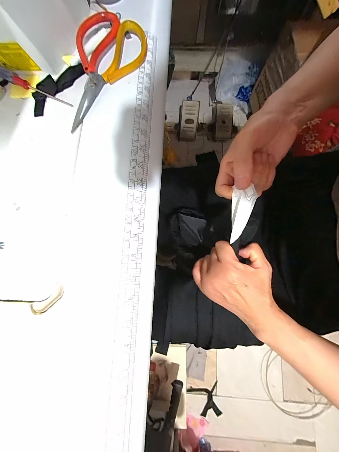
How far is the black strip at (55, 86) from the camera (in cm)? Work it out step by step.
Endpoints: (33, 111), (81, 63)
True size ≈ 10.1 cm
Size in pixels = √((81 − 33)² + (111 − 63)²) = 68 px
Focal length ≈ 160 px
Distance from the camera = focal length × true size / size in pixels = 160 × 10.1 / 68 = 23.8 cm
